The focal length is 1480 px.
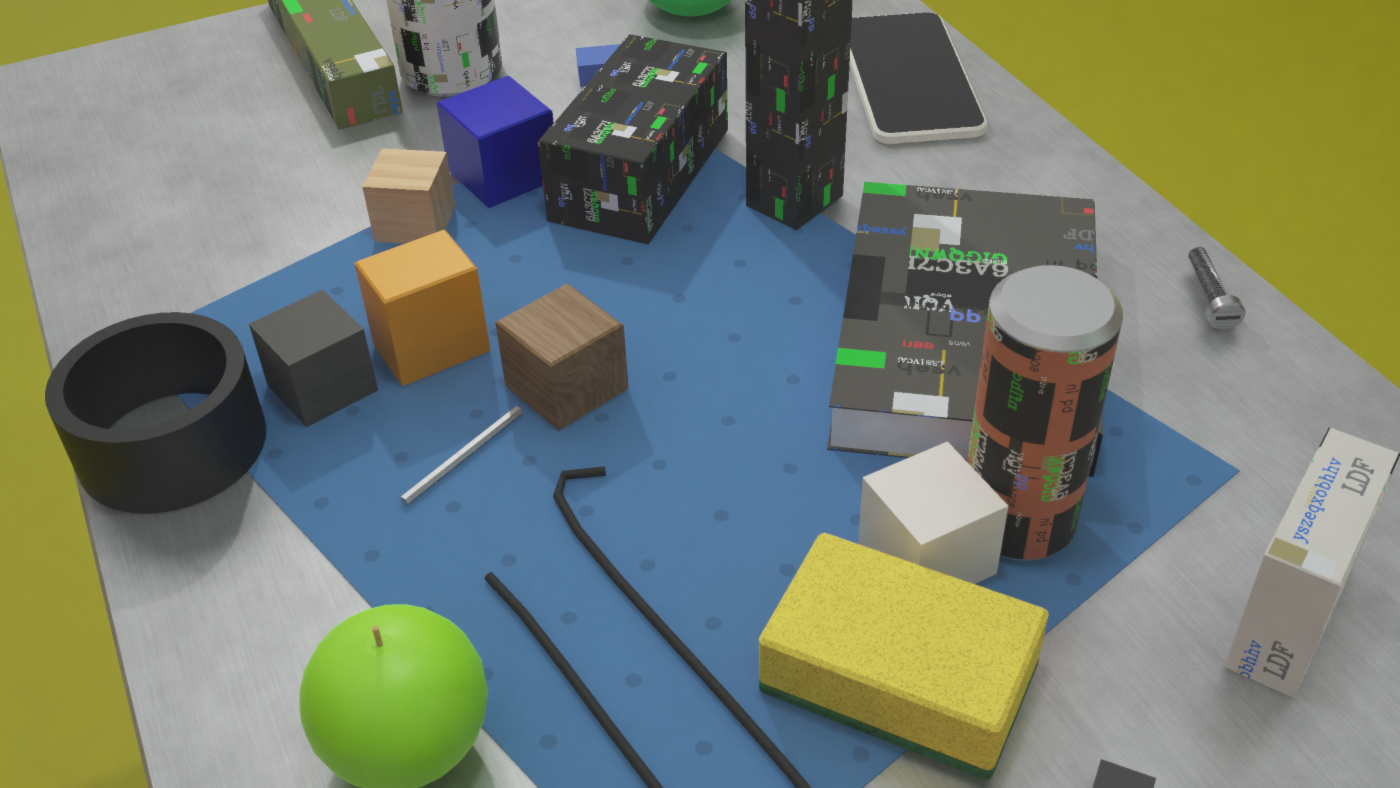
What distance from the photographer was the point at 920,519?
2.077 ft

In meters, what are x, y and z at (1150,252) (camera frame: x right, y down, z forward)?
(0.254, -0.080, 0.837)

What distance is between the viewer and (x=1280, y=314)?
79.5cm

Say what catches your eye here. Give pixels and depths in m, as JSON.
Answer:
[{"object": "phone", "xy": [912, 80], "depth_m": 0.962}]

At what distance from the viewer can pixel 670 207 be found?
871 millimetres

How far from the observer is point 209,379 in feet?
2.49

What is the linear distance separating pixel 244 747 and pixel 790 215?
16.61 inches

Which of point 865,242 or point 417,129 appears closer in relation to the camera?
point 865,242

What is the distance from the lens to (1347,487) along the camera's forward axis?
603 mm

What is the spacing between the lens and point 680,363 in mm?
777

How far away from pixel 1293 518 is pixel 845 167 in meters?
0.40

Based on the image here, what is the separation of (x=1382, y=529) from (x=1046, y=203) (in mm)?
250

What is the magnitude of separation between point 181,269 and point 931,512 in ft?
1.53

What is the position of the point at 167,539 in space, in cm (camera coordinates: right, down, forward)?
(-25.0, 6.8, 69.7)

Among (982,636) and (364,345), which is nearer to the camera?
(982,636)

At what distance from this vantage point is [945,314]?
0.76 metres

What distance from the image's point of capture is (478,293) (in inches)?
29.88

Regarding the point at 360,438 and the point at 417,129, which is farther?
the point at 417,129
